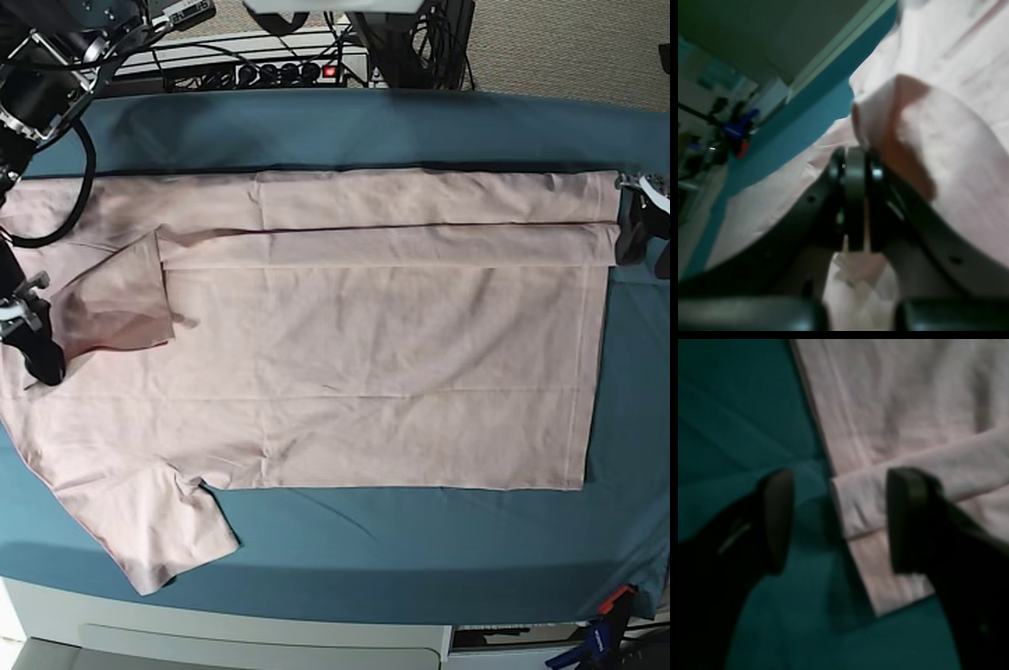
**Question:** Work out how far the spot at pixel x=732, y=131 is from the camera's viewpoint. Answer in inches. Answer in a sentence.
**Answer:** The scene depth at the spot at pixel x=732, y=131 is 26.3 in.

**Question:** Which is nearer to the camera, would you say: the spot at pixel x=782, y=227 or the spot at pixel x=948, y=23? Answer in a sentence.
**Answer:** Between the spot at pixel x=782, y=227 and the spot at pixel x=948, y=23, the lens is nearest to the spot at pixel x=782, y=227.

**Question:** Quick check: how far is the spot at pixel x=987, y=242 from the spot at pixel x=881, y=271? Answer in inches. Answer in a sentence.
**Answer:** The vector from the spot at pixel x=987, y=242 to the spot at pixel x=881, y=271 has a length of 3.6 in.

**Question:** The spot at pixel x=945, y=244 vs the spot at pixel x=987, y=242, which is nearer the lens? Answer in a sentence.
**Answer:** The nearer to the camera, of the spot at pixel x=945, y=244 and the spot at pixel x=987, y=242, is the spot at pixel x=945, y=244.

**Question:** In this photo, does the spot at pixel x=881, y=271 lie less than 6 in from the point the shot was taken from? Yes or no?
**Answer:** no

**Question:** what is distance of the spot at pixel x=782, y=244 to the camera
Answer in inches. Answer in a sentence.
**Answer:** From the viewpoint of this photo, the spot at pixel x=782, y=244 is 2.5 in away.

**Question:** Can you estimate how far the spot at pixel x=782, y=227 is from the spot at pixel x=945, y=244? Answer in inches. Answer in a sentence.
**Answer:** The Euclidean distance from the spot at pixel x=945, y=244 to the spot at pixel x=782, y=227 measures 1.7 in.

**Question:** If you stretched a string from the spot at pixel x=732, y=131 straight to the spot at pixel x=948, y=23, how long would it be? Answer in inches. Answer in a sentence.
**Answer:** The vector from the spot at pixel x=732, y=131 to the spot at pixel x=948, y=23 has a length of 22.5 in.

